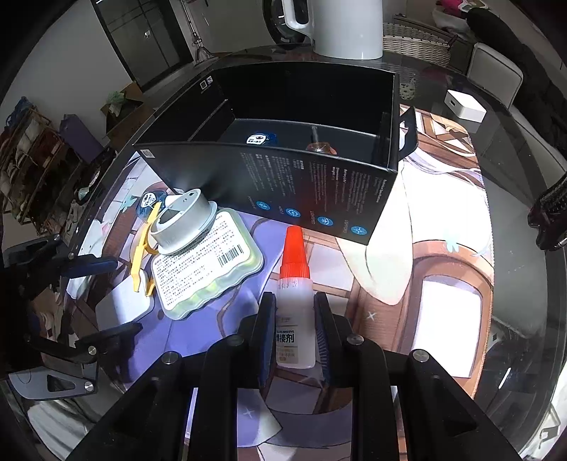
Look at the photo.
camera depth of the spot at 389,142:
8.7 cm.
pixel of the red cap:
295,256
